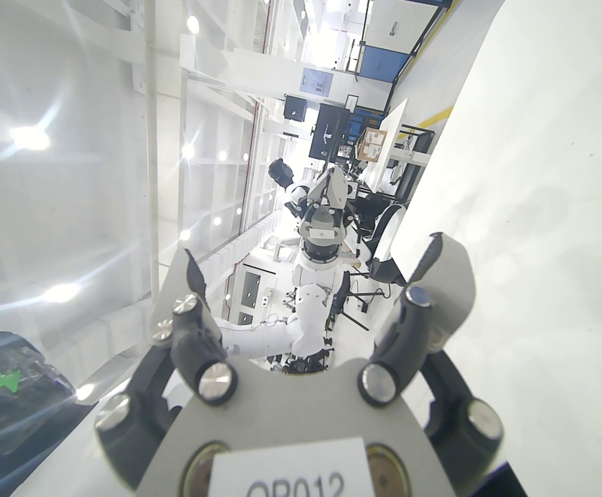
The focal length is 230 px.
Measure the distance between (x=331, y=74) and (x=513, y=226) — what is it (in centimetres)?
481.2

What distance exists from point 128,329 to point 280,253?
356.5 centimetres

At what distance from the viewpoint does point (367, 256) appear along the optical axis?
221.3cm

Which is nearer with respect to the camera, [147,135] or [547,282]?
[547,282]

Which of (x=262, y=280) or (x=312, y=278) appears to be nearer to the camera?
(x=312, y=278)

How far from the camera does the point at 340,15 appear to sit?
14.345ft

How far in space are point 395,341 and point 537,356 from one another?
0.788ft

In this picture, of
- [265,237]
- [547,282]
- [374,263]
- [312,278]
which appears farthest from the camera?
[265,237]

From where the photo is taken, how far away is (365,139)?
1610 mm

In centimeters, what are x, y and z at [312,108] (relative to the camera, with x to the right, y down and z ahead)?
(14.1, -274.0, 454.6)

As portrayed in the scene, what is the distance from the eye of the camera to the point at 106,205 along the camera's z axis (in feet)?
9.83

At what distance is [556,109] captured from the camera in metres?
0.24

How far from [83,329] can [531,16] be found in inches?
195.48

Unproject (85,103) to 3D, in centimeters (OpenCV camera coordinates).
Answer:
(-263.2, -158.4, 247.4)

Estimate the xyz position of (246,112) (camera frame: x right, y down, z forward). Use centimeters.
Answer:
(-140.2, -296.3, 503.8)

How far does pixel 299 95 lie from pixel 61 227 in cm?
429.1

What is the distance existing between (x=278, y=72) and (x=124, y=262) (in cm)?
438.4

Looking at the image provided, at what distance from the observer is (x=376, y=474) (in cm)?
4.4

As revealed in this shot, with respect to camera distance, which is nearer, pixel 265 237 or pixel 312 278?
pixel 312 278

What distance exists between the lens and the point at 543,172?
24.1 centimetres

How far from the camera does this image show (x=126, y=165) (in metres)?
3.13

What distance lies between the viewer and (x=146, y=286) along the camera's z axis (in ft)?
13.31

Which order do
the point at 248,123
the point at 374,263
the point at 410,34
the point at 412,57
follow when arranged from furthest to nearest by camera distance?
the point at 248,123 → the point at 412,57 → the point at 410,34 → the point at 374,263
